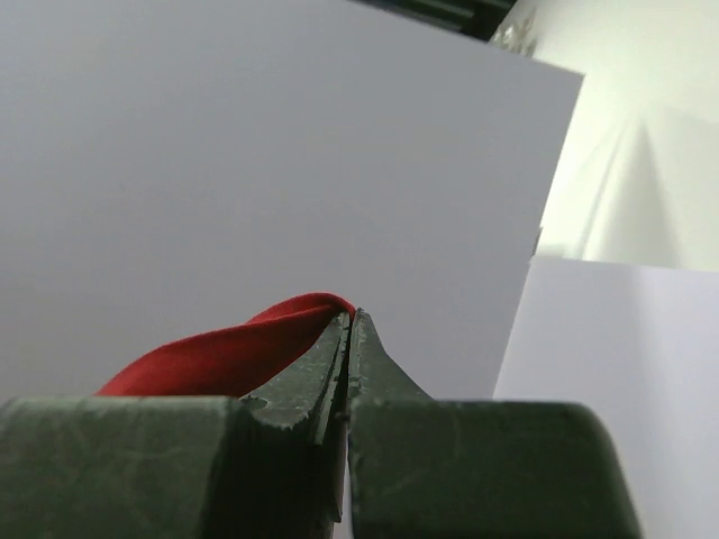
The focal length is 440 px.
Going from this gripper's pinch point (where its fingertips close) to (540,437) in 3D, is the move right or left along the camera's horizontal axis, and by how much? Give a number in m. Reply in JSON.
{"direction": "right", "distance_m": 0.018}

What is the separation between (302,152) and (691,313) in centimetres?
58.0

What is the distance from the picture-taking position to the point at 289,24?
2.366ft

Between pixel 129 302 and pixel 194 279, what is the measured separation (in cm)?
11.9

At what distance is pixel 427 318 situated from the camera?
30.08 inches

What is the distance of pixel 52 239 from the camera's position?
73.6 cm

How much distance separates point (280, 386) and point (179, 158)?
0.742 m

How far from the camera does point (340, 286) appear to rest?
75.6 centimetres

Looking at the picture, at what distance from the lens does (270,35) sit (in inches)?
28.42

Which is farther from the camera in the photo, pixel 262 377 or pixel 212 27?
pixel 212 27

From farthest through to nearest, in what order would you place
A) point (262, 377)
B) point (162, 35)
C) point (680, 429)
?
point (162, 35) > point (680, 429) > point (262, 377)

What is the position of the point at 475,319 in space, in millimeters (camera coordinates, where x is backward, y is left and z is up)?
(-766, -186, -91)

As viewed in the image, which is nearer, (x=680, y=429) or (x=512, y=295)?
(x=680, y=429)

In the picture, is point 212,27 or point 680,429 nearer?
point 680,429

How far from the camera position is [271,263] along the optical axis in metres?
0.750

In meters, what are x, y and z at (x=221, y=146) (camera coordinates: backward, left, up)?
(-0.733, 0.244, 0.201)

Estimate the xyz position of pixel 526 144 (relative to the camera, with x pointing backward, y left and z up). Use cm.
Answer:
(-74.6, -26.8, 20.9)

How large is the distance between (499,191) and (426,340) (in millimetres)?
285

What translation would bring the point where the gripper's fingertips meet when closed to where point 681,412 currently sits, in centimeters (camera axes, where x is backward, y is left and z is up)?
(-27.4, -30.9, -12.3)

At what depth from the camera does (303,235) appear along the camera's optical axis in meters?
0.748

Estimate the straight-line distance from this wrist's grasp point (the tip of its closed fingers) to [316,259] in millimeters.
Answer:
609

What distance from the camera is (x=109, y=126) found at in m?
0.725

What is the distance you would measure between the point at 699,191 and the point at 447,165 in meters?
0.369

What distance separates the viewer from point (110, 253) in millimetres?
740

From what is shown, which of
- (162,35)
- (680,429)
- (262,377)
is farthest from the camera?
(162,35)

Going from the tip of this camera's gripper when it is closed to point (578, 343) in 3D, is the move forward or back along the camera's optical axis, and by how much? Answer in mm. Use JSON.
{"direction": "forward", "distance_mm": 449}

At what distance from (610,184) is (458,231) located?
0.339 meters
